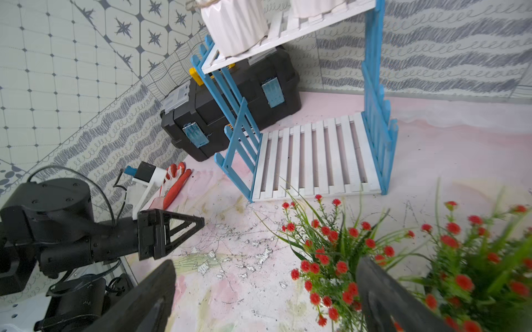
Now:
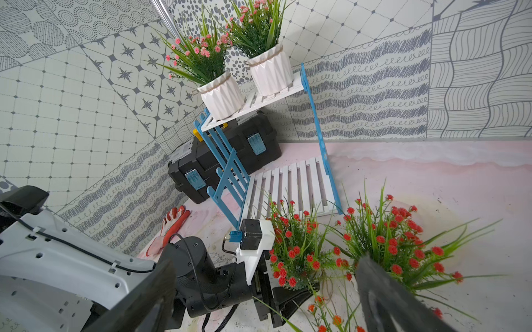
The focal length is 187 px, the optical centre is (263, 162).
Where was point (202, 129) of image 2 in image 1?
[204, 69]
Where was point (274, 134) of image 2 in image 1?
[295, 79]
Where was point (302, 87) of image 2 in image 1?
[372, 4]
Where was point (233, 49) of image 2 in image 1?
out of view
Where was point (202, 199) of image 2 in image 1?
[205, 157]
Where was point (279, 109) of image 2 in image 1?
[302, 44]
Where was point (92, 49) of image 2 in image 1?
out of view
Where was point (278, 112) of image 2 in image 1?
[300, 49]
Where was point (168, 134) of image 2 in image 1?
[157, 72]
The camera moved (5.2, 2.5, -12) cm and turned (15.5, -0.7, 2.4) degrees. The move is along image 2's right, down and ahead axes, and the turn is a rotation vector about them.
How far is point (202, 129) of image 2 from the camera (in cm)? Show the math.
In image 1: (204, 69)
Lens distortion: small, but non-square pixels can throw off triangulation
Depth ~ 47.6 cm
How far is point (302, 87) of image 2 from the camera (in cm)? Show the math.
In image 1: (372, 4)
Lens distortion: small, but non-square pixels can throw off triangulation
Depth ~ 39.2 cm
